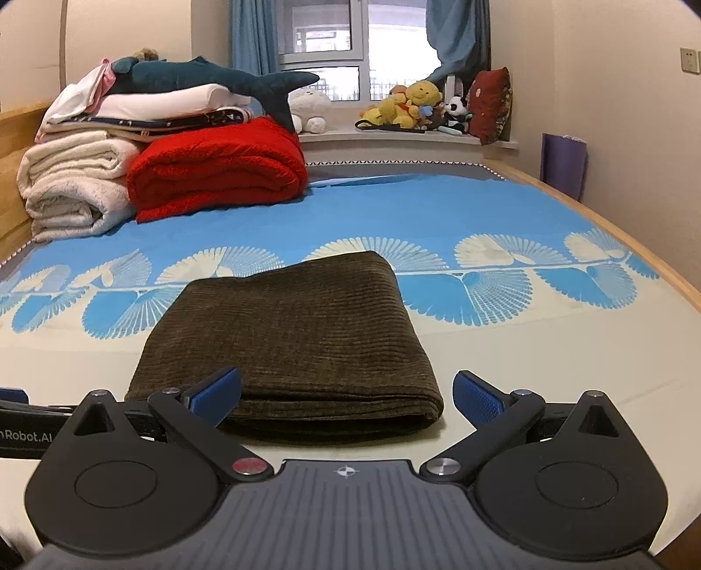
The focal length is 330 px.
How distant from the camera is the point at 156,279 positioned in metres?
0.578

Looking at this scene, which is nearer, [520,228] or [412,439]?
[412,439]

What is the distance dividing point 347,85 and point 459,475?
2.293 m

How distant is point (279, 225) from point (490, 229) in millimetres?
506

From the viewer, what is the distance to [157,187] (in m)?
0.823

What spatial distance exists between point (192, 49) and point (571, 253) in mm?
1590

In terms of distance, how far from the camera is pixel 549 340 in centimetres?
39.4

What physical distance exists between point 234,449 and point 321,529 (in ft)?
0.095

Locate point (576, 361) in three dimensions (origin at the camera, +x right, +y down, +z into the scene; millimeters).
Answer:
(304, 87, 355)

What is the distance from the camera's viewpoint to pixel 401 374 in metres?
0.311

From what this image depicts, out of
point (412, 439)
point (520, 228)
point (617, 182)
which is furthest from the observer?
point (617, 182)

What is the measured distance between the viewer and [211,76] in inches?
33.11

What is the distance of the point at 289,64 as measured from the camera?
5.667 ft

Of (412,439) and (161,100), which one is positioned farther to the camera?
(161,100)

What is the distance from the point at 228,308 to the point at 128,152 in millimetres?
849

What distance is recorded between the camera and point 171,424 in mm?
68

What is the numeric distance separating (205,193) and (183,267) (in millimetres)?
366

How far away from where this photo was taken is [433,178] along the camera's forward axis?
1085 millimetres

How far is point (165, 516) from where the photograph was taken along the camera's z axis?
3.9 cm

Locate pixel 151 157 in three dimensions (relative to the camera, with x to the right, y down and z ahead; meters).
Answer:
(-0.571, -0.398, 0.759)

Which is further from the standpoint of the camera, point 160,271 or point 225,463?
point 160,271

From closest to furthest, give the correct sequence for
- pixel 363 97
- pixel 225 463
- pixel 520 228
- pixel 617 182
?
pixel 225 463
pixel 520 228
pixel 617 182
pixel 363 97

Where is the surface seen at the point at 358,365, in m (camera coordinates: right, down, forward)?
(0.009, 0.071, 0.327)
